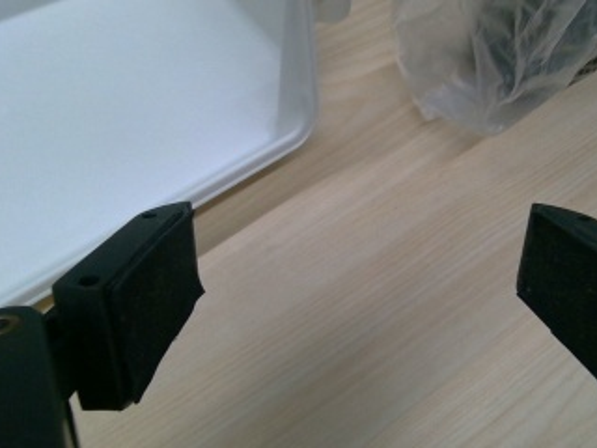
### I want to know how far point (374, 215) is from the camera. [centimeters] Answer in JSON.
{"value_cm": 18.6}

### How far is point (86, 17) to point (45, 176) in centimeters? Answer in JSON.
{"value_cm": 10.7}

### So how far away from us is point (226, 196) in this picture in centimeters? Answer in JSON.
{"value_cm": 19.3}

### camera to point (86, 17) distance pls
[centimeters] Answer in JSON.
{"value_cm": 24.5}

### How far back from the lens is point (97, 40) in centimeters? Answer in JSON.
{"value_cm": 23.7}

